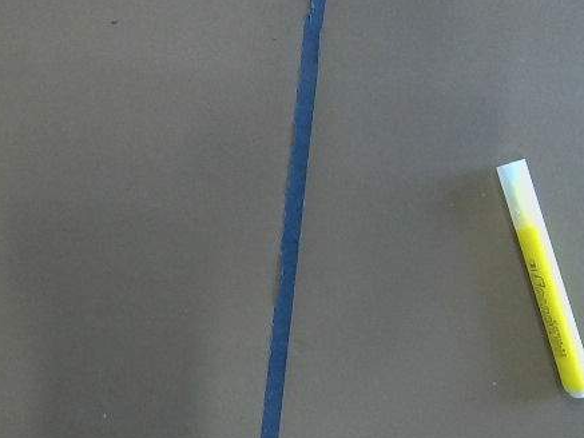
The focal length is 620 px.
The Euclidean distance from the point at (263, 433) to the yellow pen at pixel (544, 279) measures 17.4 cm.
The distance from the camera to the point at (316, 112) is 33.9 cm.
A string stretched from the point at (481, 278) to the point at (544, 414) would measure 8.3 cm.
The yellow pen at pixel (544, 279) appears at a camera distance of 33.0 cm.
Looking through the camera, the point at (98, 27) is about 33.9 cm away.
